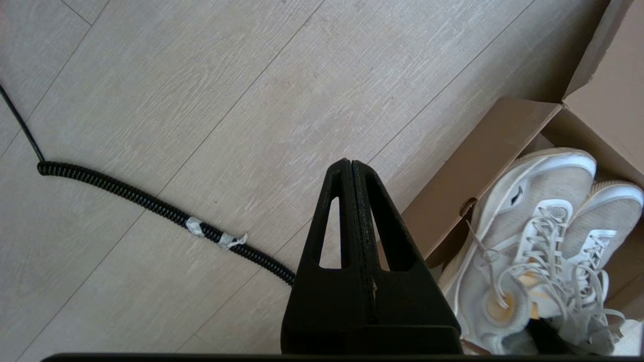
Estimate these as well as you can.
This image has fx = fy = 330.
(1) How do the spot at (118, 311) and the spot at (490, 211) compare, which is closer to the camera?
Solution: The spot at (490, 211)
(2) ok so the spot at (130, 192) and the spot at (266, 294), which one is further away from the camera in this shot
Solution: The spot at (266, 294)
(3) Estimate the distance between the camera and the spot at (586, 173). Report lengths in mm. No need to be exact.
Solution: Around 385 mm
